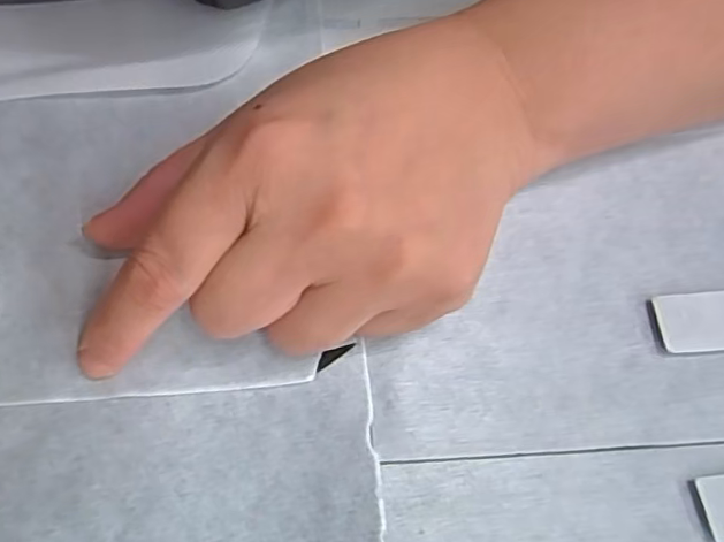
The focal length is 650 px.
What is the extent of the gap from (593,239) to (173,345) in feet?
0.46

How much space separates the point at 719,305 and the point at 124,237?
184mm

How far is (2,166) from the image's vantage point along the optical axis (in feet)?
0.67

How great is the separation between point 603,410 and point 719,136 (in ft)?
0.35

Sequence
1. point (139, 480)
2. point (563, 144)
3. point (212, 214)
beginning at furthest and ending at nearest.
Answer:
point (563, 144) > point (139, 480) > point (212, 214)

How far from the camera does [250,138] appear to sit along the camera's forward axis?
0.507 feet

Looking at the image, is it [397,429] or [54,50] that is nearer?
[397,429]

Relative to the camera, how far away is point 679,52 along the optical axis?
20.0 cm

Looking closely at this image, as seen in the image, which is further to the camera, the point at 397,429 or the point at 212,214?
the point at 397,429

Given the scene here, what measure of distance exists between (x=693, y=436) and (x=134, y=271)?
0.550 ft

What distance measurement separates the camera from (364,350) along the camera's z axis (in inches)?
7.86

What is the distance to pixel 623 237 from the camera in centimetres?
22.7

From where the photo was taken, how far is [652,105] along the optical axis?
0.21m

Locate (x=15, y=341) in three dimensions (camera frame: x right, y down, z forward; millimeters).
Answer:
(-107, 21, 186)

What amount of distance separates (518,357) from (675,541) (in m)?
0.07

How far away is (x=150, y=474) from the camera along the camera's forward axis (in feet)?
0.59

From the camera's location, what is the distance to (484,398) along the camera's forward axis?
201mm

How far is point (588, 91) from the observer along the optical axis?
19.7cm

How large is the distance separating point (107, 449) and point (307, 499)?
0.06 metres

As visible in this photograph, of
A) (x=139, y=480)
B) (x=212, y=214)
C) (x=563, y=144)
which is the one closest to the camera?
(x=212, y=214)

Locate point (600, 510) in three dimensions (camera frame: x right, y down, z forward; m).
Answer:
(0.068, 0.070, 0.194)

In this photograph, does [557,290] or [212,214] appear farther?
[557,290]

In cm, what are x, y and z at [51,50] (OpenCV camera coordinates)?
(-10.7, -7.6, 21.6)
